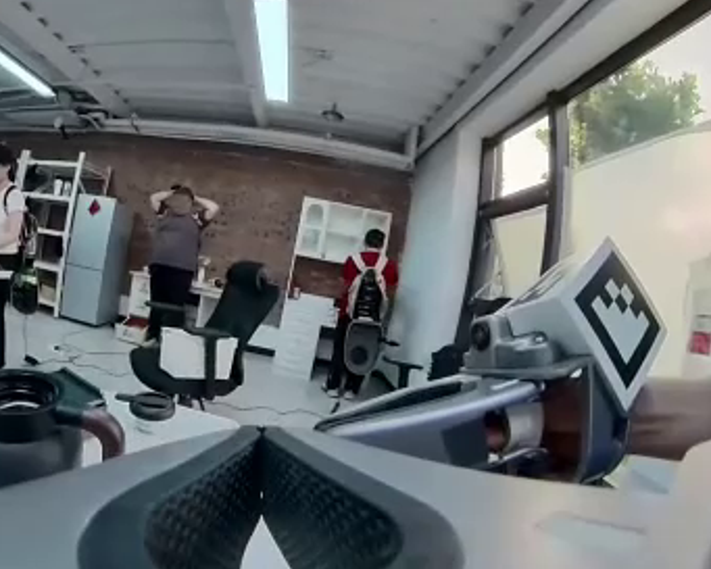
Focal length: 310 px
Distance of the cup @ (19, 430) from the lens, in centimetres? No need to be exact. 15 centimetres
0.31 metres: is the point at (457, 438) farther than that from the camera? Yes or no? no
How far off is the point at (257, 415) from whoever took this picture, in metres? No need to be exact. 2.02 metres
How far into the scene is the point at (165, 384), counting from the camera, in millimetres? 1229 millimetres
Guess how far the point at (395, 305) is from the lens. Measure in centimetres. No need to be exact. 383 centimetres
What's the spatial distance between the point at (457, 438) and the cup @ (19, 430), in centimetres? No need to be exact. 32 centimetres
